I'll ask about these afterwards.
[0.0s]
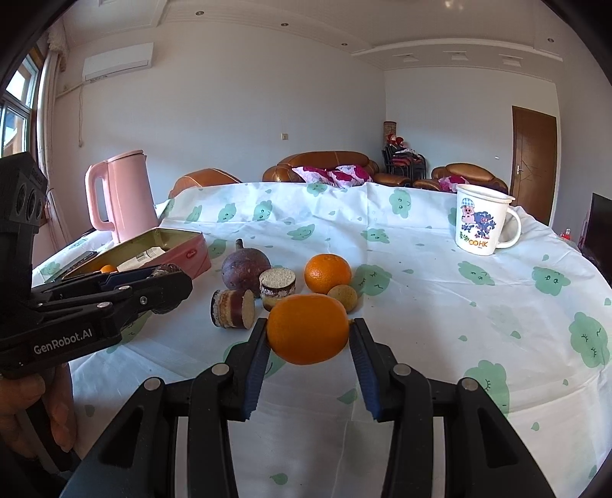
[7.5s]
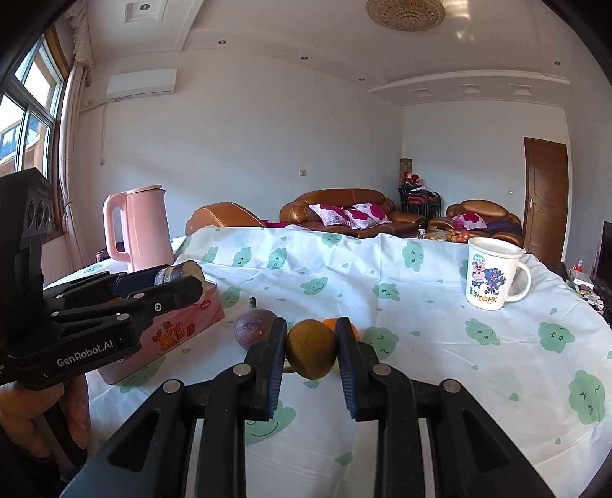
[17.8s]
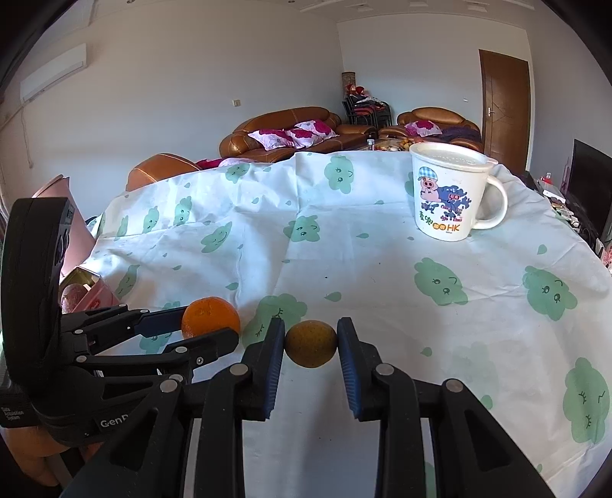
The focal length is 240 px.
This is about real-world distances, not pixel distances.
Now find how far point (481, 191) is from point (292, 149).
8 feet
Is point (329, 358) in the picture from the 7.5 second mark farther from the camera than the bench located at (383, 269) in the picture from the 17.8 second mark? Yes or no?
no
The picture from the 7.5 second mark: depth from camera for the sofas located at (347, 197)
11 feet
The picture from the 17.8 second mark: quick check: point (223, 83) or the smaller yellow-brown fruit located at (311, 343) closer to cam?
the smaller yellow-brown fruit located at (311, 343)
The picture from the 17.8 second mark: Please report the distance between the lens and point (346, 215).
1 foot
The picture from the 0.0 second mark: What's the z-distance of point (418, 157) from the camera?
12 feet
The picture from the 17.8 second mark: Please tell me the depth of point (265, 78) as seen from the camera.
8 feet
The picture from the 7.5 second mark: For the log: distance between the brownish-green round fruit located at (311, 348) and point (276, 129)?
10 feet
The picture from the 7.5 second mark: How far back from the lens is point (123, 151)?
5 feet
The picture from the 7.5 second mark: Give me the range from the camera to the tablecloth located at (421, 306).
1 foot
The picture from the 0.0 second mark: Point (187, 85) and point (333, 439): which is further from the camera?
point (187, 85)
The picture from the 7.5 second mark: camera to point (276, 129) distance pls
9 feet
